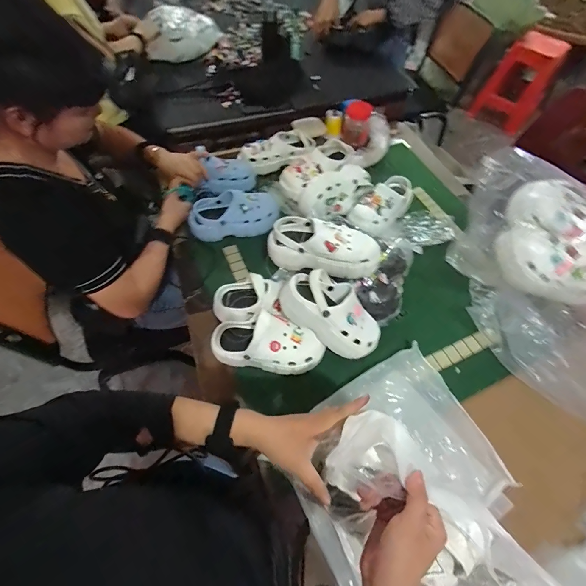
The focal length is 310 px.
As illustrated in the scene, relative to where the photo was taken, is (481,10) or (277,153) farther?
(481,10)

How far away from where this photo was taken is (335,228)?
710 mm

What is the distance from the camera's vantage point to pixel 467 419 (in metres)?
0.642

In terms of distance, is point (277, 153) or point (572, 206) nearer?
point (572, 206)

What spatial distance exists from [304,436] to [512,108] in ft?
8.551

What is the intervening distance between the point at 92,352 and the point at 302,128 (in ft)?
3.255

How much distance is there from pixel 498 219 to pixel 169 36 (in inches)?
47.24

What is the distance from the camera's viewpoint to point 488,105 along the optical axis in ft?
6.890

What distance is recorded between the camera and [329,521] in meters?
0.604

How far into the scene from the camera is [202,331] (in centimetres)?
76.5

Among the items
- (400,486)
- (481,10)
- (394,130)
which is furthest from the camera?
(481,10)

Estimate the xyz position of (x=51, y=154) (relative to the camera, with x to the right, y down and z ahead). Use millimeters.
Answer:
(-473, -270, 614)

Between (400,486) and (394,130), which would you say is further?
(394,130)

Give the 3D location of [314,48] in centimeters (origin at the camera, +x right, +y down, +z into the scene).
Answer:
(8.5, -95.3, 122.3)

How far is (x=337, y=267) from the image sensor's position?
0.698 m

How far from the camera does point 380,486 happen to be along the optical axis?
33.8cm

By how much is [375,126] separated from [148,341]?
1.038 meters

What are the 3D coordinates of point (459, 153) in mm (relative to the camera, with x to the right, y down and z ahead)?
(1054, -885, 1989)

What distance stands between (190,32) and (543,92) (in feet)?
7.151

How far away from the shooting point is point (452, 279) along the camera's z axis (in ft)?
3.046

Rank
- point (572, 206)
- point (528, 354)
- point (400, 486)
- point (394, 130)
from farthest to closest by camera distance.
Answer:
point (394, 130), point (528, 354), point (572, 206), point (400, 486)

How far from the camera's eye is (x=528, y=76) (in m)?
1.936

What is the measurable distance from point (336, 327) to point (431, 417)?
0.271m
